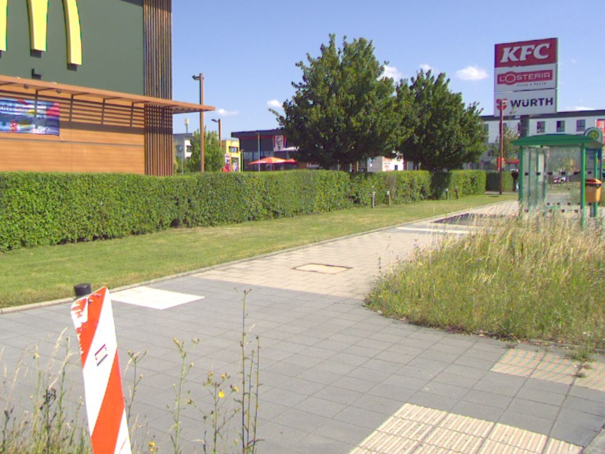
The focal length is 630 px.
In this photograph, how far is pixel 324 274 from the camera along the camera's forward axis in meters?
9.97

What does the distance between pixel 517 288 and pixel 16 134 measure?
1528 centimetres

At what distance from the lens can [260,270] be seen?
996cm

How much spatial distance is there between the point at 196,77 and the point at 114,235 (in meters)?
15.7

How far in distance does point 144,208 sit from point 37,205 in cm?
300

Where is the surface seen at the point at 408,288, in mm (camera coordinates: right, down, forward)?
(1249, 708, 7992)

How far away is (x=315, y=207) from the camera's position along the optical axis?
21.9 metres

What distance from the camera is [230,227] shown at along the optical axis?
1588cm

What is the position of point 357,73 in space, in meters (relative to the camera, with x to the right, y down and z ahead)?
(2.12, -5.84, 25.52)

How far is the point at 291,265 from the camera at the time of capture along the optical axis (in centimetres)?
1070

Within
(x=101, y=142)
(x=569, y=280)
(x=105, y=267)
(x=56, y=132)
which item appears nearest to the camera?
(x=569, y=280)

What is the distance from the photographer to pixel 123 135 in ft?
71.5

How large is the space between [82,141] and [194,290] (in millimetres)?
13609

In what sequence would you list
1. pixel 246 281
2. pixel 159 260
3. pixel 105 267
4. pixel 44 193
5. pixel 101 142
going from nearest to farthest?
pixel 246 281
pixel 105 267
pixel 159 260
pixel 44 193
pixel 101 142

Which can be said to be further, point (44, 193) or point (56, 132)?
point (56, 132)

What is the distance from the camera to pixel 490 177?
42527mm

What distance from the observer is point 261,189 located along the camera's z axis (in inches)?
729

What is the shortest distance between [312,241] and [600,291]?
21.1 ft

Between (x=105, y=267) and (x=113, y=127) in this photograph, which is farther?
(x=113, y=127)

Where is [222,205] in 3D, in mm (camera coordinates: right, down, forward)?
(-2178, -561, 16878)

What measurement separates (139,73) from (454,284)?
57.6 ft

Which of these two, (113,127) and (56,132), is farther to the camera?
(113,127)

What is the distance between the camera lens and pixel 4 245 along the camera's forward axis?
1104cm
